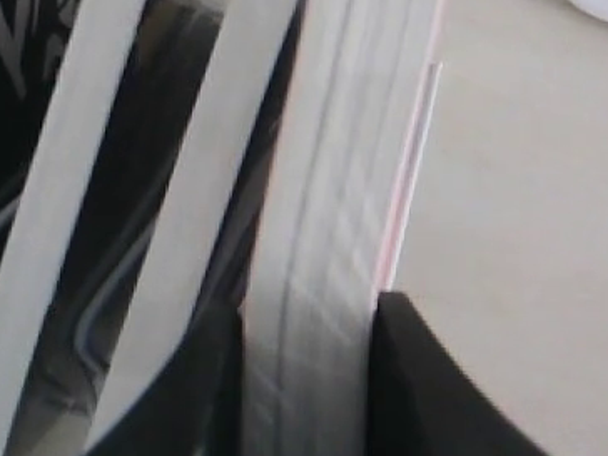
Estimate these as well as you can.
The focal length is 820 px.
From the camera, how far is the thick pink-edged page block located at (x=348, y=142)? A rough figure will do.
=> 0.11 meters
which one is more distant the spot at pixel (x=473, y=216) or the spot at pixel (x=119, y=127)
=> the spot at pixel (x=473, y=216)
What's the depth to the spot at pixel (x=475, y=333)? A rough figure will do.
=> 0.35 meters
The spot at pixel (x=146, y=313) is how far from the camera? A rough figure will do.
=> 0.15 meters
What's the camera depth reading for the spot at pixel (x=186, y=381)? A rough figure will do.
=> 0.09 meters
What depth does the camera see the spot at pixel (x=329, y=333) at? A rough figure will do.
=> 0.10 meters
